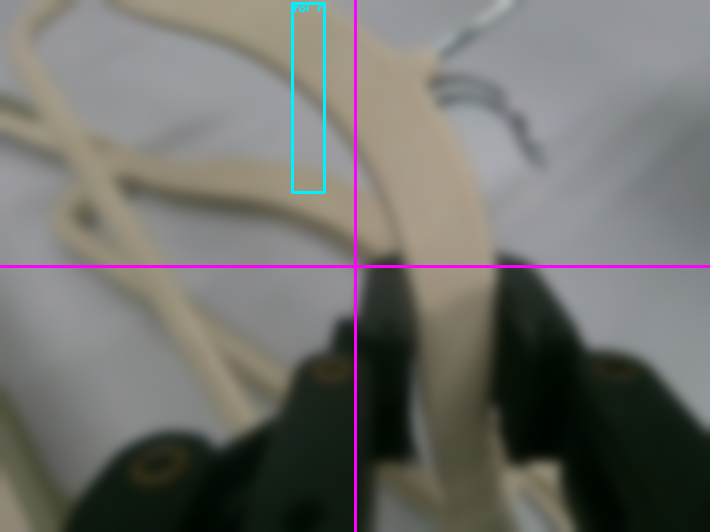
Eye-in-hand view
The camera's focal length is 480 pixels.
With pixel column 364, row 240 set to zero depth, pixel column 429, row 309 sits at -3.1 inches.
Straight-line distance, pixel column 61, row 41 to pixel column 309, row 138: 3.8 inches.
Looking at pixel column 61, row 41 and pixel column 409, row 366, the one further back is pixel column 61, row 41.
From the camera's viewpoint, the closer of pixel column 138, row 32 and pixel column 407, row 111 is pixel column 407, row 111.
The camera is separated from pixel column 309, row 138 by 7.2 inches.
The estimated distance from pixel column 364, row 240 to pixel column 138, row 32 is 4.8 inches.
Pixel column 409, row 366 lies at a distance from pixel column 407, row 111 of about 1.7 inches.
